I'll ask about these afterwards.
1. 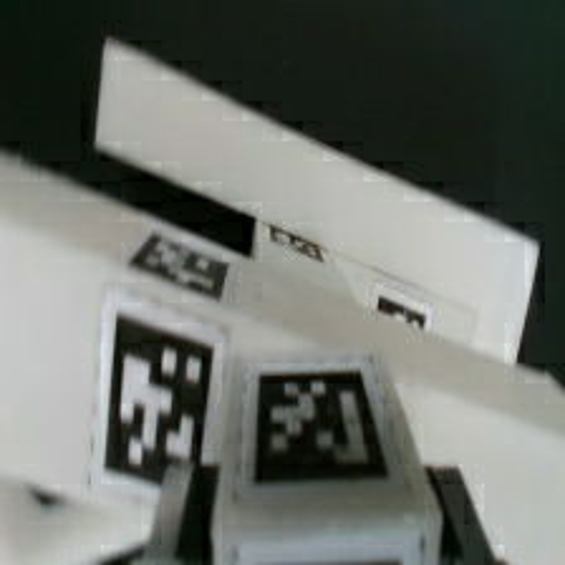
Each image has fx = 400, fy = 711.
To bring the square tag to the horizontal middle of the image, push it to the right.
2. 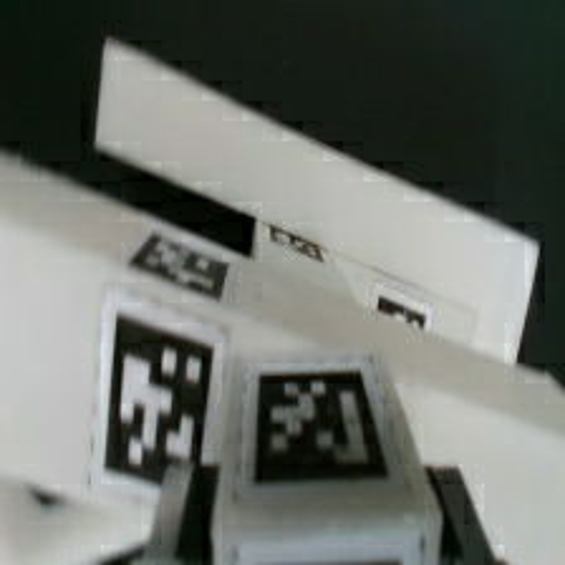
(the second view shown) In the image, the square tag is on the left.
